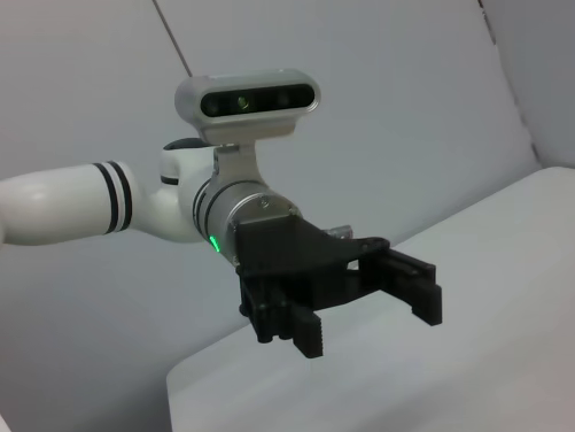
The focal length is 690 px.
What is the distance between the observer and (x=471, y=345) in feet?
2.099

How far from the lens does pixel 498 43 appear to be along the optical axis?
94.5 cm

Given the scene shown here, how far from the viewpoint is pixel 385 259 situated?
1.437 ft

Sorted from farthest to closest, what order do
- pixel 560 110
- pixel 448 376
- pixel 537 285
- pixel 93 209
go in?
pixel 560 110 > pixel 537 285 > pixel 448 376 > pixel 93 209

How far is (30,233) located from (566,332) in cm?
43.8

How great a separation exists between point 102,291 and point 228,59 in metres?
0.326

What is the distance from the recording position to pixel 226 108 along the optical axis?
0.440 metres

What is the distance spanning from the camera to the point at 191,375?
852 millimetres

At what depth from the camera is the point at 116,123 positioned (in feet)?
2.721

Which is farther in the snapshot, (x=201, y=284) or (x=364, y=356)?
(x=201, y=284)

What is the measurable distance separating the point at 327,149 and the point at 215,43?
0.199m

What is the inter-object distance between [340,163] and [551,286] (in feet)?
1.114

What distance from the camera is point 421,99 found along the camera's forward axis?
36.88 inches

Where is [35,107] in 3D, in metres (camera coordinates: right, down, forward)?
(-0.288, -0.124, 0.802)

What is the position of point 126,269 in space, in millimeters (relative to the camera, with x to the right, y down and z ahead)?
(-199, 66, 871)

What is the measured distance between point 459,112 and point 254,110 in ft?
1.898

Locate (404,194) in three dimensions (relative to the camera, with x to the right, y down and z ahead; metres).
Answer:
(0.161, -0.029, 0.954)

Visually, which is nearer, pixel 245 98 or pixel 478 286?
pixel 245 98

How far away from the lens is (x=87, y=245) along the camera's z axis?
85.3 centimetres

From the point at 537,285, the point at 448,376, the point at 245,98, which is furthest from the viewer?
the point at 537,285

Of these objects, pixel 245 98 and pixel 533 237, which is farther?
pixel 533 237

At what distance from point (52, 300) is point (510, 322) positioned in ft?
1.749

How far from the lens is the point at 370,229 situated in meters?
0.949
